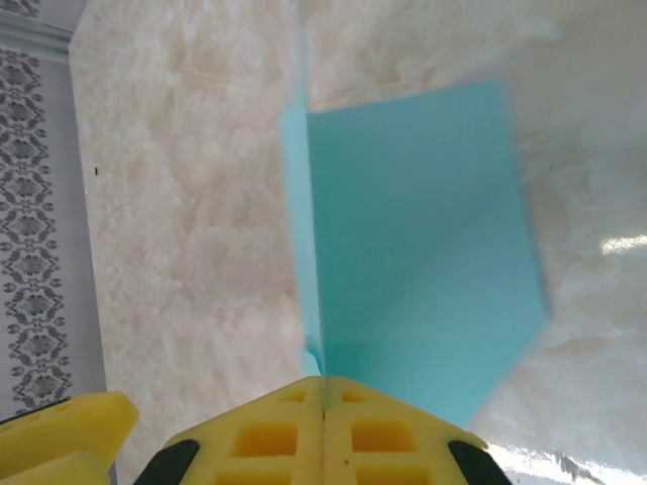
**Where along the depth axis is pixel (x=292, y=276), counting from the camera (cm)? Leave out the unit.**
25.7

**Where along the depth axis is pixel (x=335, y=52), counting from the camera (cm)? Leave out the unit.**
22.1

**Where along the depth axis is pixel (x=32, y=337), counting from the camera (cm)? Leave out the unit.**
54.5

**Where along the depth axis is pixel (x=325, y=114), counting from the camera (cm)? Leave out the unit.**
22.6

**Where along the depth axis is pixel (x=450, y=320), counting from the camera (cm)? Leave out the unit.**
17.8

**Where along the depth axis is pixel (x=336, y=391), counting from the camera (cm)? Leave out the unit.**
8.2

